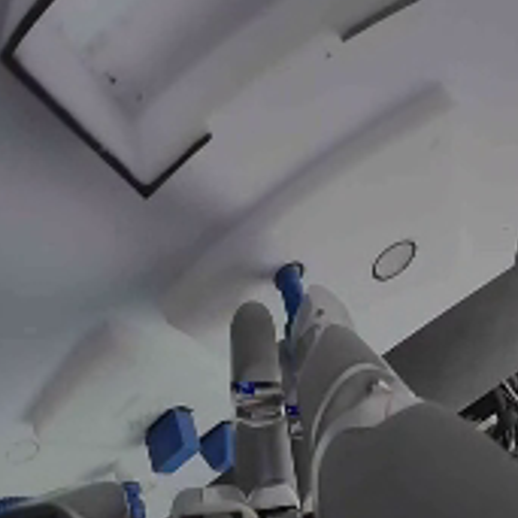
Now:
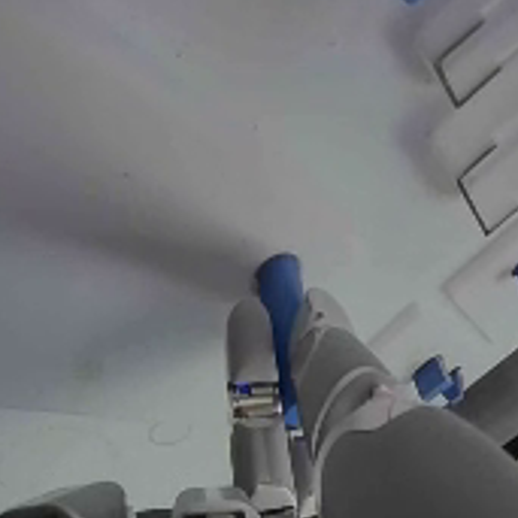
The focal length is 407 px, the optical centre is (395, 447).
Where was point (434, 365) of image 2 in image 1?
[179, 420]
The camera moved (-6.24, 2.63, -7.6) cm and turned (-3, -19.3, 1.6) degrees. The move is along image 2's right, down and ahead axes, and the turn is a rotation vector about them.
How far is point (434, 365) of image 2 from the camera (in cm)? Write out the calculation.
Same point in image 1: (179, 420)
Lens distortion: too large to triangulate
Estimated depth: about 26.4 cm
